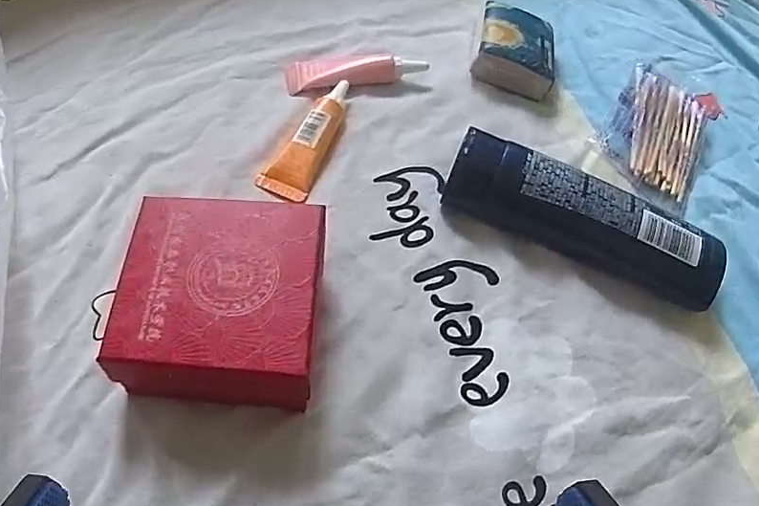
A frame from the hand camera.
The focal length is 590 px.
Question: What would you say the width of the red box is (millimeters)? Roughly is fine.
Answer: 68

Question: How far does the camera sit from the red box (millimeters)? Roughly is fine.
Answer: 189

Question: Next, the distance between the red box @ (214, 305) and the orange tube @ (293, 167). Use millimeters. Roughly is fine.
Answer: 94

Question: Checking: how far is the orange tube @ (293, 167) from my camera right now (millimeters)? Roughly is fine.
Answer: 256

